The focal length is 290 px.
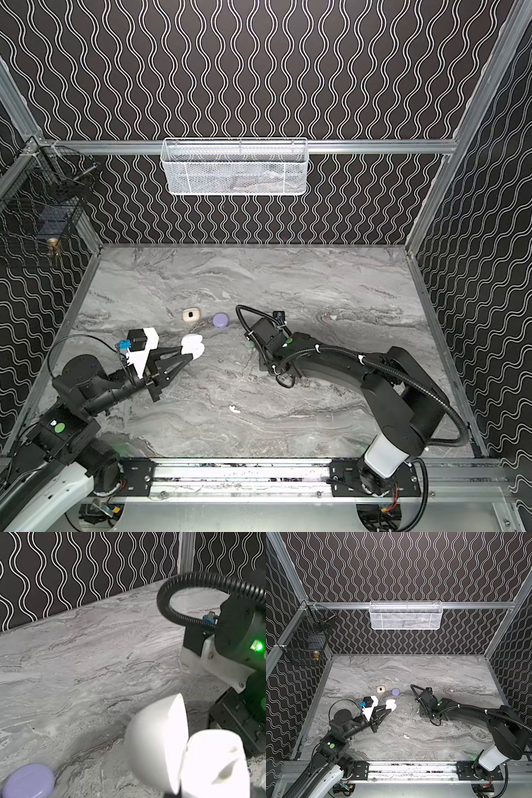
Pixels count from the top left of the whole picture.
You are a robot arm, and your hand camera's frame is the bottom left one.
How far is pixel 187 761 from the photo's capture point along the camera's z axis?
8.8 centimetres

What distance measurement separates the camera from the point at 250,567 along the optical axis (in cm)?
77.9

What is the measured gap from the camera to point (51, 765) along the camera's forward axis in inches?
16.46

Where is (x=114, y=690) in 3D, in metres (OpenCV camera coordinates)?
(-0.025, 0.038, 0.516)

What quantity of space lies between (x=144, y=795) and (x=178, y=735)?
310 mm

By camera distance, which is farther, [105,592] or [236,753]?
[105,592]

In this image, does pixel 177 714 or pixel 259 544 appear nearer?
pixel 177 714

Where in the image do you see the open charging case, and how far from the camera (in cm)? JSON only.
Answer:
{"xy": [216, 757], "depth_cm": 8.5}

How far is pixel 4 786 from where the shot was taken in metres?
0.385

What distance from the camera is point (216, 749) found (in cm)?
8.7

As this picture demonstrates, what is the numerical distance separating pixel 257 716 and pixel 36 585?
1.884ft

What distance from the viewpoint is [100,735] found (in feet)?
1.469

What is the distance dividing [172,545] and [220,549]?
157mm

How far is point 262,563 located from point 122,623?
1.405 ft

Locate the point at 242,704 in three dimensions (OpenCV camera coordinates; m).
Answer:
(0.112, 0.038, 0.282)

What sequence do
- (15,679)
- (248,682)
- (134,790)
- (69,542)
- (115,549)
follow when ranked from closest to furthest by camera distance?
1. (248,682)
2. (134,790)
3. (15,679)
4. (69,542)
5. (115,549)

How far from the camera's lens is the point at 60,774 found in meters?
0.407

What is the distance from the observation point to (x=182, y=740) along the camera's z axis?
92 mm
